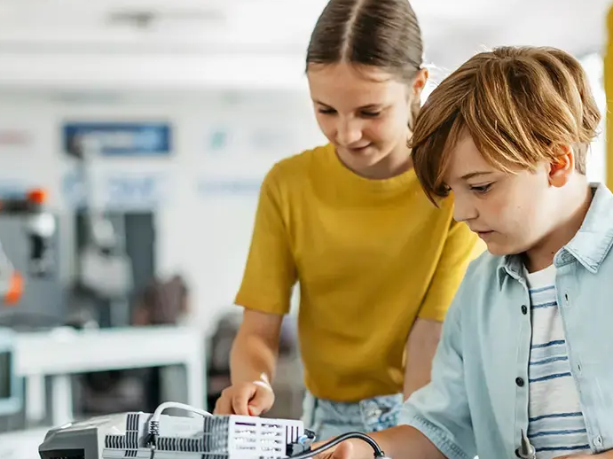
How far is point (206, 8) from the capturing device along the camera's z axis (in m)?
6.79

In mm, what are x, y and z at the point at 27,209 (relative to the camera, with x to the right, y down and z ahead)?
(-1270, -91, 4283)

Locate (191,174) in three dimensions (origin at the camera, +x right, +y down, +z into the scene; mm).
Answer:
(-1022, -491, 8351)

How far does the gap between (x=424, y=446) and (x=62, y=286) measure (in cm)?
653

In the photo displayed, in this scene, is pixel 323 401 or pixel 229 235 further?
pixel 229 235

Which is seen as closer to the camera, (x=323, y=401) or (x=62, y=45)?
(x=323, y=401)

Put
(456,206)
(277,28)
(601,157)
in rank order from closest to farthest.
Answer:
(456,206) < (601,157) < (277,28)

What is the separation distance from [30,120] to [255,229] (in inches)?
282

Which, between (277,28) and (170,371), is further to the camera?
(277,28)

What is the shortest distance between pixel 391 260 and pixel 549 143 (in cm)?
40

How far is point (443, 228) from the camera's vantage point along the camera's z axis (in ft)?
4.41

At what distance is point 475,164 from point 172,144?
24.6ft

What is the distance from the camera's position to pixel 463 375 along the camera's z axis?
119 cm

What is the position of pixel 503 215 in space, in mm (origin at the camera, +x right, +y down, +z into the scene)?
(211, -15, 1015)

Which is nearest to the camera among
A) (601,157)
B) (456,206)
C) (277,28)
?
(456,206)

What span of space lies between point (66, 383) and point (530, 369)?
137 inches

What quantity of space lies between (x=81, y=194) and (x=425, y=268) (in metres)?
7.19

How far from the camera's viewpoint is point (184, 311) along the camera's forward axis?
6.85m

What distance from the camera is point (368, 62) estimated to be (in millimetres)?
1251

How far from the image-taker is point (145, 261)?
8.13 m

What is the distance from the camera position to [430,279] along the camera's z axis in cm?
135

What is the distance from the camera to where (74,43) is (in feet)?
25.2

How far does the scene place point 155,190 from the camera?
827 centimetres
